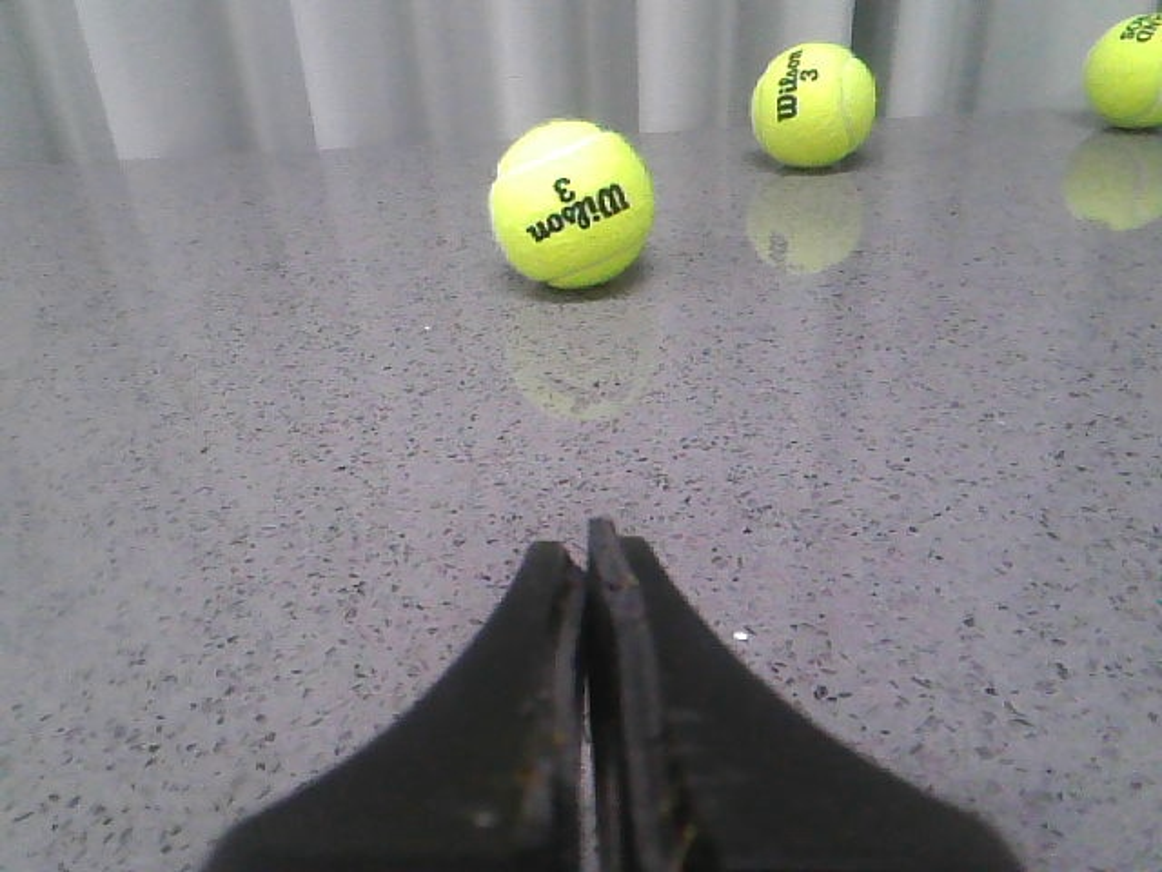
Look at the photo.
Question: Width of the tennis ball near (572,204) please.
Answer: 6.6 centimeters

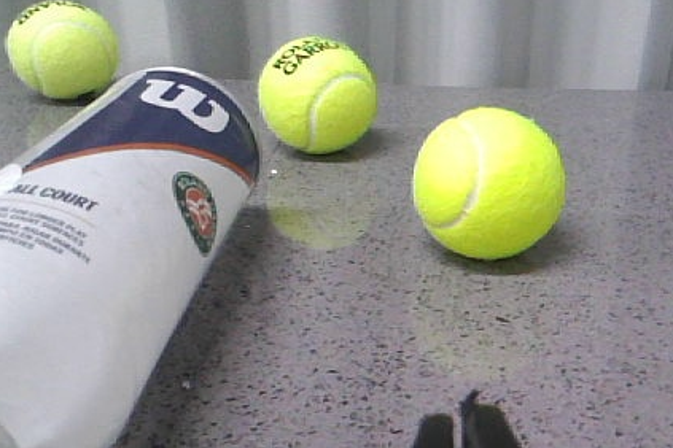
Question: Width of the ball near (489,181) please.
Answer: 6.6 centimeters

